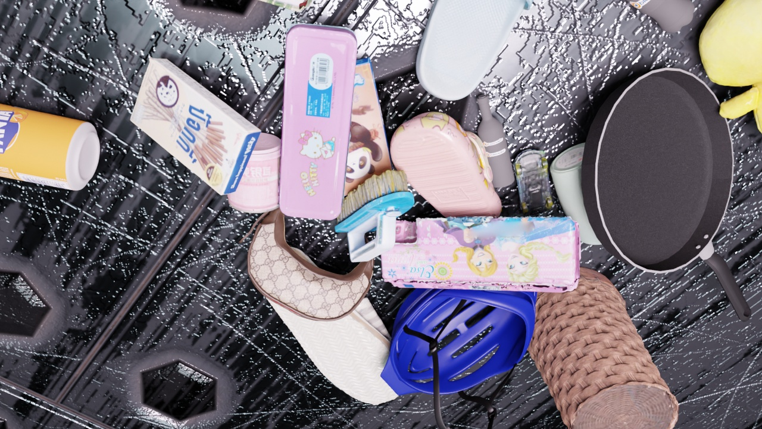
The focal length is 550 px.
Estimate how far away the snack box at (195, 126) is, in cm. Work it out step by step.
Edge pixels: (140, 85), (246, 166)
Physical span across the view ≈ 14.4 cm
Apparent span = √((246 - 140)² + (166 - 85)²) = 133 px
Distance = focal length × physical span / apparent span = 550 × 14.4 / 133 = 59.5 cm
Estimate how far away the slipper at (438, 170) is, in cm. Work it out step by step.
Edge pixels: (405, 121), (498, 215)
Physical span across the view ≈ 15.5 cm
Apparent span = √((498 - 405)² + (215 - 121)²) = 132 px
Distance = focal length × physical span / apparent span = 550 × 15.5 / 132 = 64.6 cm
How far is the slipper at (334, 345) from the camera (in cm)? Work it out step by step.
Edge pixels: (269, 300), (397, 396)
Physical span across the view ≈ 22.1 cm
Apparent span = √((397 - 269)² + (396 - 300)²) = 160 px
Distance = focal length × physical span / apparent span = 550 × 22.1 / 160 = 76.0 cm
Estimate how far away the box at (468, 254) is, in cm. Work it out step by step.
Edge pixels: (380, 256), (580, 262)
Physical span across the view ≈ 23.3 cm
Apparent span = √((580 - 380)² + (262 - 256)²) = 200 px
Distance = focal length × physical span / apparent span = 550 × 23.3 / 200 = 64.1 cm
